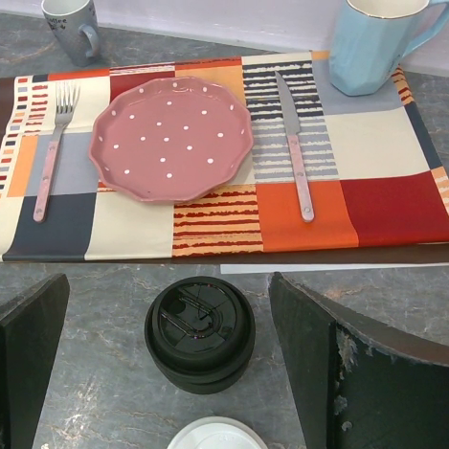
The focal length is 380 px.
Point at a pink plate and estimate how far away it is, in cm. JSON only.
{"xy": [171, 139], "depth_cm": 45.8}
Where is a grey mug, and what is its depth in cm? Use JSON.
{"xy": [72, 18], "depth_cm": 48.8}
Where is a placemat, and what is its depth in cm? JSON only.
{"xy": [382, 191], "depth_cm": 39.4}
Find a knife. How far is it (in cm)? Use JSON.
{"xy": [288, 110], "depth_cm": 46.5}
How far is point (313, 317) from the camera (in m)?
0.106
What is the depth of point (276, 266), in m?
0.372
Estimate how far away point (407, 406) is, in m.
0.065
